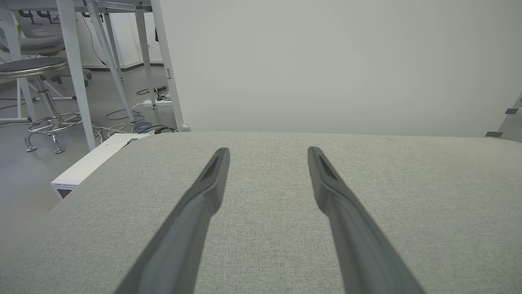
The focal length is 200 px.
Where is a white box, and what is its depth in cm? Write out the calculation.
Location: (89, 163)
Opposite edges: (54, 189), (135, 133)
Apparent size = sqrt((135 - 54)^2 + (189 - 133)^2) = 98 px
Real size: about 35.0 cm
Depth = focal length * real size / apparent size = 200 * 35.0 / 98 = 71.4 cm
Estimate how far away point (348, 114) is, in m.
0.699
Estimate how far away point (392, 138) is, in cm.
48.7
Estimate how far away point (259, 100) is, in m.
0.703
